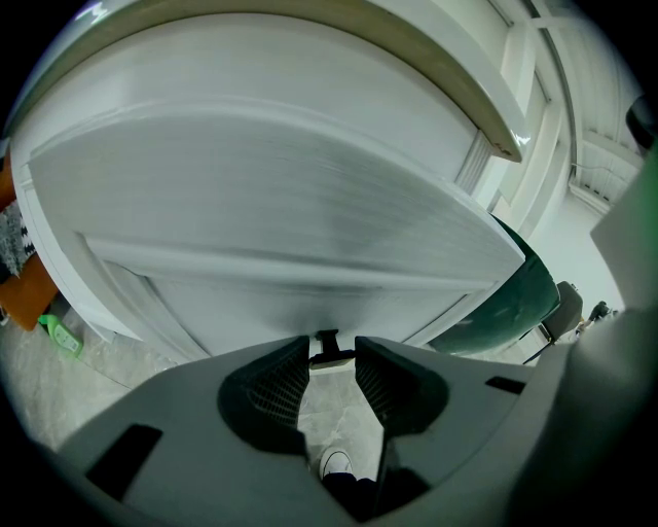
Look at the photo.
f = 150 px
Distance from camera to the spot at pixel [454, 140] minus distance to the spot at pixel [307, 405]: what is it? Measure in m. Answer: -0.291 metres
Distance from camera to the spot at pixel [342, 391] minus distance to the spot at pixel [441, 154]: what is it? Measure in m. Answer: 0.341 metres
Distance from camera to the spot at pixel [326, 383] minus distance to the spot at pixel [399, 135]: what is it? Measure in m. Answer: 0.373 metres
